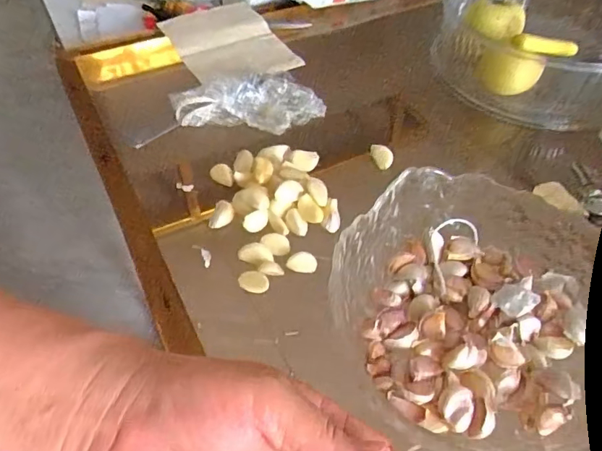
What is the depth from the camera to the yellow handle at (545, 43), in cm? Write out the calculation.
Edge pixels: (512, 40), (577, 52)
Actual span across the line of sight ≈ 6.7 cm
Span in the image = √((577 − 512)² + (52 − 40)²) = 66 px
Focal length ≈ 480 px
Distance = focal length × actual span / span in the image = 480 × 6.7 / 66 = 48.7 cm
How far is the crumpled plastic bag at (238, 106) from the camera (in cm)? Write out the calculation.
Edge pixels: (171, 104), (326, 105)
Actual span across the line of sight ≈ 16.1 cm
Span in the image = √((326 − 171)² + (105 − 104)²) = 155 px
Distance = focal length × actual span / span in the image = 480 × 16.1 / 155 = 49.9 cm
